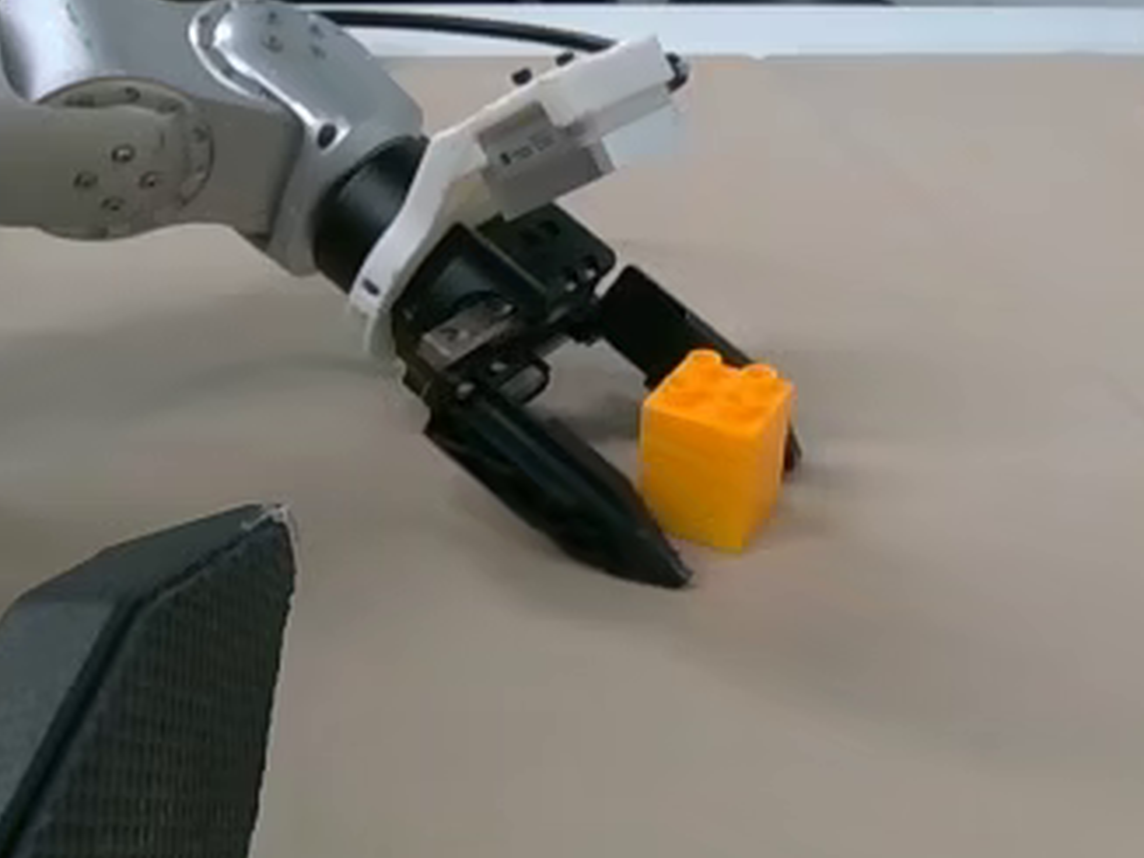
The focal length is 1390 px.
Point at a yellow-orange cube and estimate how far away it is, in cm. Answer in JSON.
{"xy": [715, 421], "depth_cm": 33.9}
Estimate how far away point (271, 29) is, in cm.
37.7
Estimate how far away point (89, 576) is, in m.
0.08
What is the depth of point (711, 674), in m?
0.32
